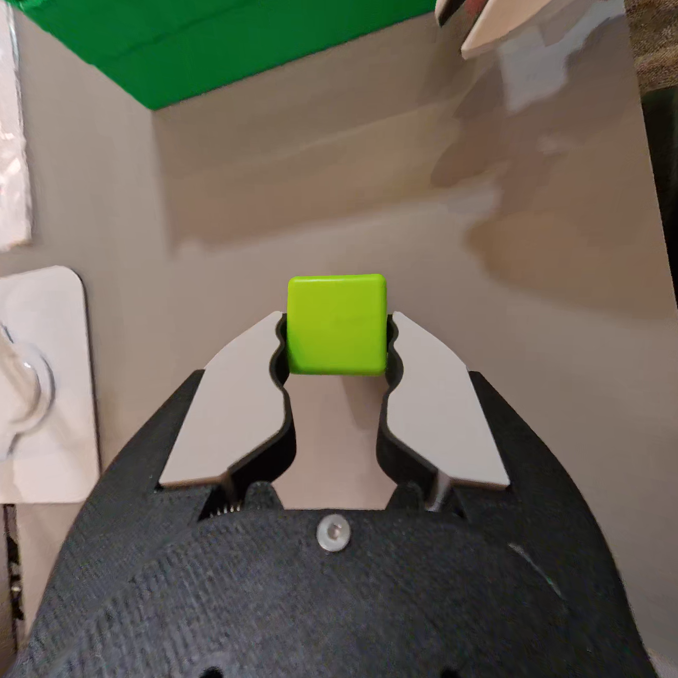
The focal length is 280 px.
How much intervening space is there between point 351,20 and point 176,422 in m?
0.298

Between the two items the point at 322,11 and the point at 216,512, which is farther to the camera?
the point at 322,11

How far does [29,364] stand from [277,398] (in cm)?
34.3

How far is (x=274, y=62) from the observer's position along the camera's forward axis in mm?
235

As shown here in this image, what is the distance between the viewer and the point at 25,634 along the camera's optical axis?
288mm

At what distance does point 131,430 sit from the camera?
265 millimetres

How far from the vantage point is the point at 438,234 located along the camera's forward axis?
0.701ft

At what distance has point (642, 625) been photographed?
0.184 metres

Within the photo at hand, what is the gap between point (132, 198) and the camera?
268mm

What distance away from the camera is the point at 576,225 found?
196 mm

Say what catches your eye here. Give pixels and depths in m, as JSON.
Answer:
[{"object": "lime cube", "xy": [336, 324], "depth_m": 0.115}]

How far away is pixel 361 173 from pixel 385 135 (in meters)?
0.033

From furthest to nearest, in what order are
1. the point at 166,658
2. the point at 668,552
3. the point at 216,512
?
the point at 668,552, the point at 216,512, the point at 166,658

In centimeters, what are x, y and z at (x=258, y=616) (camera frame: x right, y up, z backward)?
(-1.2, -4.0, -4.1)

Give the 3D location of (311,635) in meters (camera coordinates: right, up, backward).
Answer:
(-0.004, -0.041, -0.039)

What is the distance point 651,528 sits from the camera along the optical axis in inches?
7.26

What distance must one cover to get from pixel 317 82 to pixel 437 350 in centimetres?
25.7

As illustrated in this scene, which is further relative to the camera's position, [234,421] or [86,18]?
[86,18]
